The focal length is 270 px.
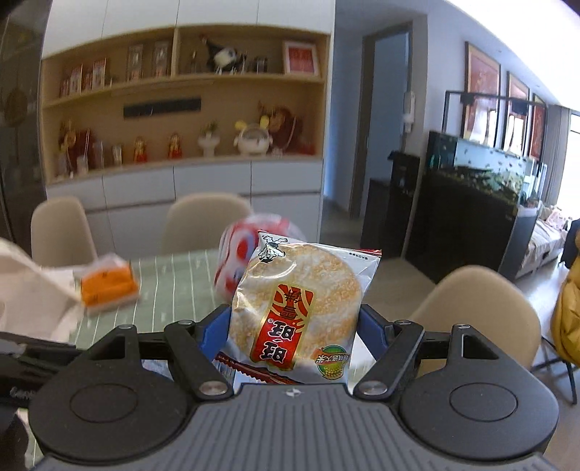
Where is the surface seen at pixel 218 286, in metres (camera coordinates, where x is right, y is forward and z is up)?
(-0.170, 0.595, -0.093)

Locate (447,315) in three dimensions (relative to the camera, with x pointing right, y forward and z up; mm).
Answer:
(425, 640, -193)

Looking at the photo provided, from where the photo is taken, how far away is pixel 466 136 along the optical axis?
6.880ft

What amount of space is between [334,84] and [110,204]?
2903mm

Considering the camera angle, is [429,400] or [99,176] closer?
[429,400]

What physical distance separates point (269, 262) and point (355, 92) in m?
3.324

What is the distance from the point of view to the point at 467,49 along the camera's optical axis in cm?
170.2

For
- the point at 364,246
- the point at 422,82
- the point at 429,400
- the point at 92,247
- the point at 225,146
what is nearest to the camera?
the point at 429,400

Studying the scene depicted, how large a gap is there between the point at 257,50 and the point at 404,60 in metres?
1.735

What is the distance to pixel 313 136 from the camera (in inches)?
60.46

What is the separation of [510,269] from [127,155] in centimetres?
279.9

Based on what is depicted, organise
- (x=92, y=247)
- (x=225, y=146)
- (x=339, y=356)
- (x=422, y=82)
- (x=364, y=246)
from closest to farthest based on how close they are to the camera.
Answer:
(x=339, y=356) → (x=92, y=247) → (x=225, y=146) → (x=422, y=82) → (x=364, y=246)

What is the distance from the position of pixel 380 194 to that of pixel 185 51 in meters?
1.907

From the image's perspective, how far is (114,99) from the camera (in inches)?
47.01

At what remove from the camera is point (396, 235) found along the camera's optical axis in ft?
7.929

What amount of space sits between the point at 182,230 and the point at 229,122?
855mm

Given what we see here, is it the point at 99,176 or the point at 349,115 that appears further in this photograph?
the point at 349,115

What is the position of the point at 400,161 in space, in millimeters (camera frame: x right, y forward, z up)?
(952, 2199, 752)

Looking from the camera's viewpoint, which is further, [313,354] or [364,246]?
[364,246]

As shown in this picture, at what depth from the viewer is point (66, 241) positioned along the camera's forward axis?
1038 mm

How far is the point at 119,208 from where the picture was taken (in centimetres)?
125.6

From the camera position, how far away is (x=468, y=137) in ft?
6.928

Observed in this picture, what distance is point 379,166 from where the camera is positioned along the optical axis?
2.904 meters
